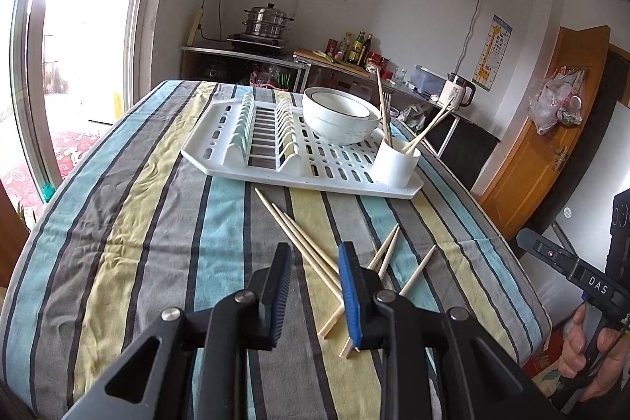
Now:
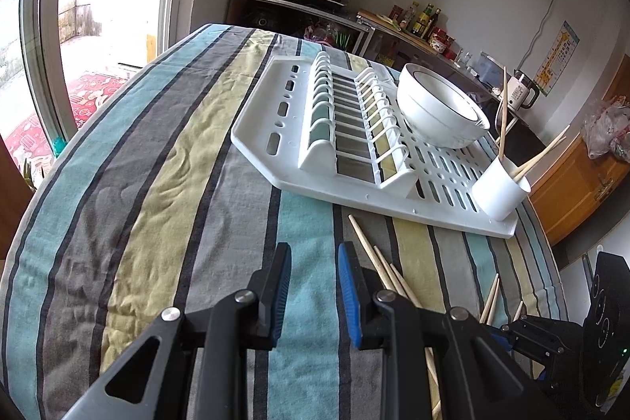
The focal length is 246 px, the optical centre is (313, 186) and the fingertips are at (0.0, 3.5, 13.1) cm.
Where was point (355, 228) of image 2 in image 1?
[259, 193]
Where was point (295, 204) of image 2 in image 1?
[220, 184]
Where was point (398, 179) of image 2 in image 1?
[287, 161]
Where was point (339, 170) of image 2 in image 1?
[250, 164]
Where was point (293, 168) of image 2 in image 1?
[218, 164]
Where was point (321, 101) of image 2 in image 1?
[238, 124]
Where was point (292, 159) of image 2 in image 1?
[219, 160]
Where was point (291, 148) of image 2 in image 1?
[219, 155]
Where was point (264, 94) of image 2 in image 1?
[204, 127]
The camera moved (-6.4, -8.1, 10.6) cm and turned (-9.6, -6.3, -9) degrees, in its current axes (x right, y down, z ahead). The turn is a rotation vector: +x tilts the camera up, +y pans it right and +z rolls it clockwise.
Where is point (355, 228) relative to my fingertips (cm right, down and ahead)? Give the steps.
Same point in image 1: (259, 193)
Lens distortion: small
Corrected for the turn = (259, 193) rotated by (9.6, 6.3, 9) degrees = (289, 146)
Parallax in y = 146 − 228 = -82 px
Pixels from centre = 146 − 186 = -40 px
Depth = (focal length × move down − pixels from centre × move ahead) / parallax = (246 × (-8.1) − (-40) × 10.6) / (-82) = (-1992.6 − (-424)) / (-82) = -1568.6 / (-82) = 19.1 cm
Right of the camera ≈ 3.4 cm
Down from the camera ≈ 3.4 cm
From the fingertips = (right, down, depth) − fingertips = (3.4, 3.4, 19.1) − (0.0, 3.5, 13.1) = (3.4, -0.1, 6.0) cm
Would closing now pinch that exact spot? no
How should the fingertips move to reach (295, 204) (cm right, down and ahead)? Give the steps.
Same point in image 1: (220, 184)
Lens distortion: small
Corrected for the turn = (220, 184) rotated by (9.6, 6.3, 9) degrees = (253, 131)
Parallax in y = 131 − 204 = -73 px
Pixels from centre = 131 − 186 = -55 px
Depth = (focal length × move down − pixels from centre × move ahead) / parallax = (246 × (-8.1) − (-55) × 10.6) / (-73) = (-1992.6 − (-583)) / (-73) = -1409.6 / (-73) = 19.3 cm
Right of the camera = (x − centre x) × depth / focal length = (295 − 313) × 19.3 / 246 = -1.4 cm
Down from the camera = (y − centre y) × depth / focal length = (204 − 186) × 19.3 / 246 = 1.4 cm
From the fingertips = (right, down, depth) − fingertips = (-1.4, 1.4, 19.3) − (0.0, 3.5, 13.1) = (-1.4, -2.1, 6.2) cm
Would closing now pinch that exact spot? no
